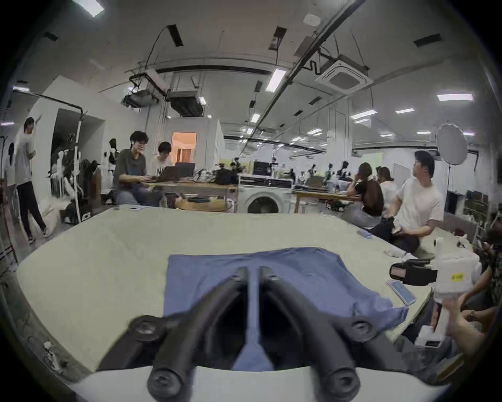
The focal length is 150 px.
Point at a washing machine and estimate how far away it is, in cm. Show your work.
Position in the image: (262, 194)
Endpoints: (238, 193), (291, 196)
Size in the image = sqrt((291 - 238)**2 + (196 - 193)**2) = 53 px
Real size ~ 57.5 cm
Distance = focal length * real size / size in the image = 150 * 57.5 / 53 = 162.7 cm
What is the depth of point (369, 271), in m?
0.45
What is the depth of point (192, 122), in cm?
543.9
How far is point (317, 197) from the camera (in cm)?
163.3
